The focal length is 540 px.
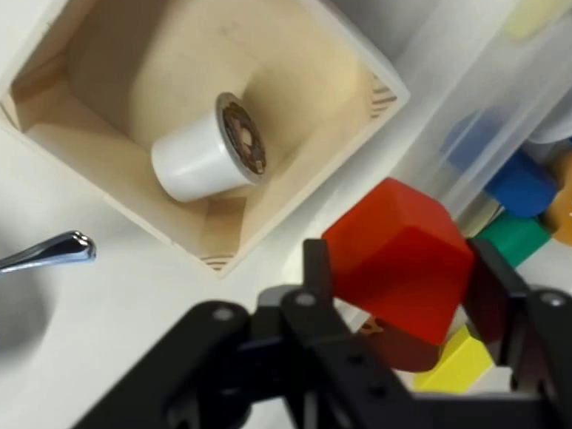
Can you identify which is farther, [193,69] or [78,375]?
[78,375]

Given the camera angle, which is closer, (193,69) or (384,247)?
(384,247)

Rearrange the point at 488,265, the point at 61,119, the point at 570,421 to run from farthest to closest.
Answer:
the point at 61,119 → the point at 488,265 → the point at 570,421

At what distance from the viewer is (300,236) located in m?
0.335

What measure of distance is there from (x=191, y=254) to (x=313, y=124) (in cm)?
9.7

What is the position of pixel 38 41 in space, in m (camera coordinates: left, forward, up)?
(0.099, 0.219, 0.069)

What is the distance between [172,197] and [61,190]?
0.080 metres

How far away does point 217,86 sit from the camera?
28.9cm

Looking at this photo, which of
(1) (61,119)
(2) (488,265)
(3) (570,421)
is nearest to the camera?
(3) (570,421)

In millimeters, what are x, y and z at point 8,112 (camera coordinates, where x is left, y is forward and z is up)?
(118, 234, 44)

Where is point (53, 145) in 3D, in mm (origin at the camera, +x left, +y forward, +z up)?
(106, 249, 32)

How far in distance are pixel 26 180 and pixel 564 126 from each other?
0.949 ft

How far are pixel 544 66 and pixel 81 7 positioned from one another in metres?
0.207

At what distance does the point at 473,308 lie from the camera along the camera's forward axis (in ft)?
0.506

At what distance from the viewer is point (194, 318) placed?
117 mm

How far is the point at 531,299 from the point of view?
125 mm

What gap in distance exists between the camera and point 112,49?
0.279 metres

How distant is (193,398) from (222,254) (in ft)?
0.584

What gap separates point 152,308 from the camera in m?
0.367

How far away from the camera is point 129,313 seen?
36.9cm

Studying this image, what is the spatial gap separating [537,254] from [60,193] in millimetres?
294

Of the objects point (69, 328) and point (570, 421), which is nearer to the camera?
point (570, 421)

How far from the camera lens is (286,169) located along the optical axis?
0.294 m
